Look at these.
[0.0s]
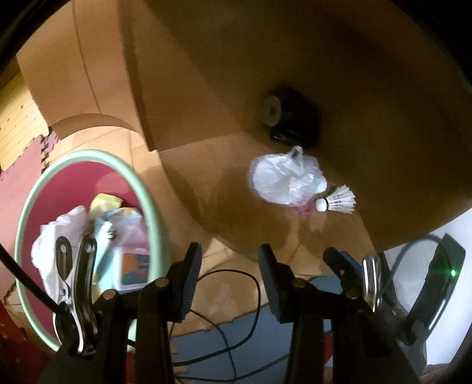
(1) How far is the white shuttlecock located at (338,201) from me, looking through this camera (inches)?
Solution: Around 11.9 inches.
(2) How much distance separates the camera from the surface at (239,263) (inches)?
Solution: Around 15.2 inches.
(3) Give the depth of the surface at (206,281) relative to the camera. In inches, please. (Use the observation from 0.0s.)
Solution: Around 14.2 inches.
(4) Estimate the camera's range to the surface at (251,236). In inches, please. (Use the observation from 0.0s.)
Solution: Around 11.7 inches.
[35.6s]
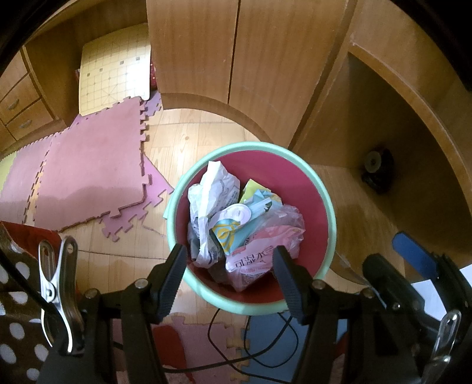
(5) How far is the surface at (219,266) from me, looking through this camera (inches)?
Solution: Around 12.0 inches.
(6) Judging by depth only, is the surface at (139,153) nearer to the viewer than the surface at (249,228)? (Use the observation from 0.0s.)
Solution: No.
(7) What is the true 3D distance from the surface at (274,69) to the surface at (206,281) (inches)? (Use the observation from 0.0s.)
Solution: Around 17.4 inches.
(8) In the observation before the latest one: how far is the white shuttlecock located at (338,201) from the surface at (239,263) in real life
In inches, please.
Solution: Around 9.7 inches.
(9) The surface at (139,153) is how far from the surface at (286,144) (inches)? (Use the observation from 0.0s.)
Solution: Around 16.1 inches.
